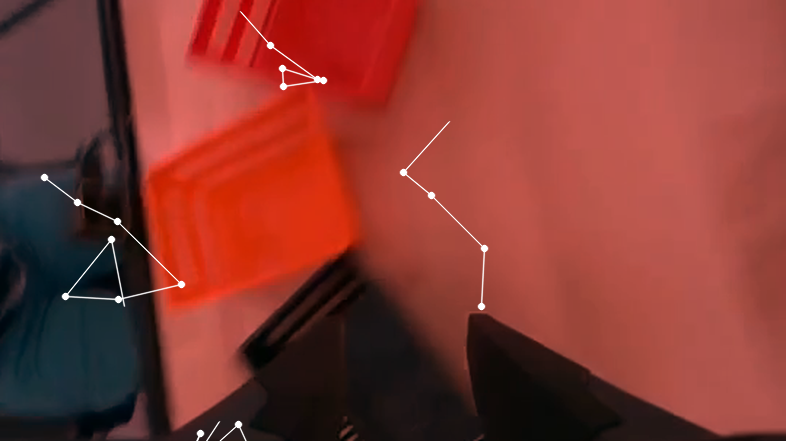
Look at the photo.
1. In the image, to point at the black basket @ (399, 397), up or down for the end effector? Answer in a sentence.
To point straight at the black basket @ (399, 397), the robot's hand shifts in its camera picture down.
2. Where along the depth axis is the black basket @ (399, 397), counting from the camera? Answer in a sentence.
The distance from the camera to the black basket @ (399, 397) is 327 millimeters.
